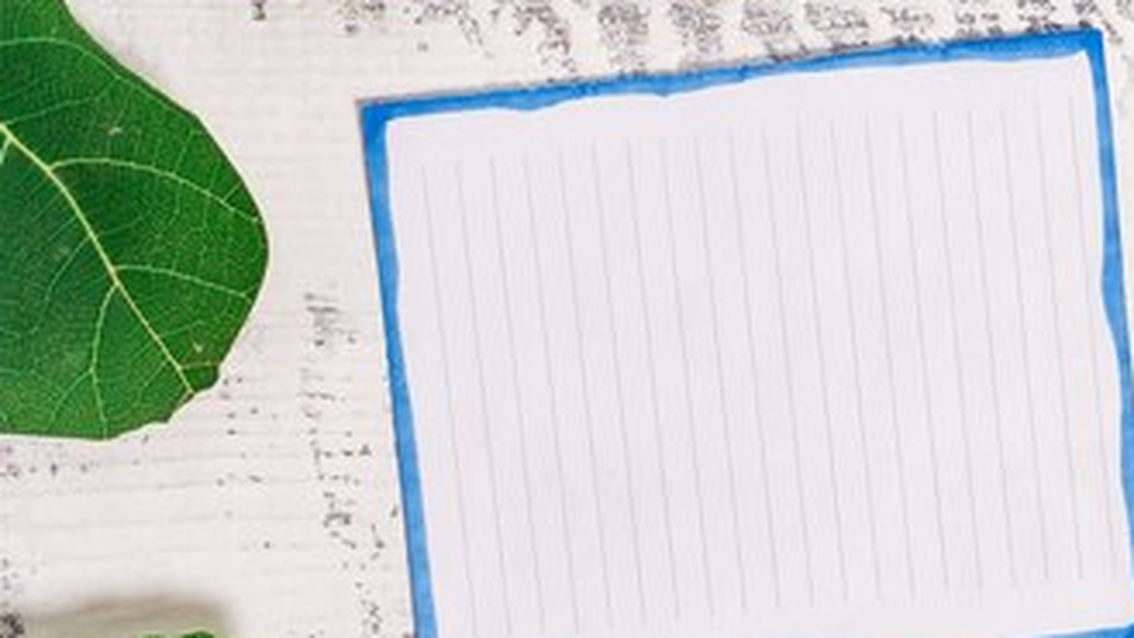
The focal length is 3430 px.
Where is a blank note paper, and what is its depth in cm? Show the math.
Position in the image: (760, 367)
Opposite edges: (394, 408), (1125, 325)
Span in pixels = √((1125 − 394)² + (408 − 325)²) = 736 px
Real span ≈ 15.2 cm
Distance = focal length × real span ÷ span in pixels = 3430 × 15.2 ÷ 736 = 70.8 cm
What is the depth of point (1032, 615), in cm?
71.4
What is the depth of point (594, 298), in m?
0.707
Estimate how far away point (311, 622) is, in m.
0.706
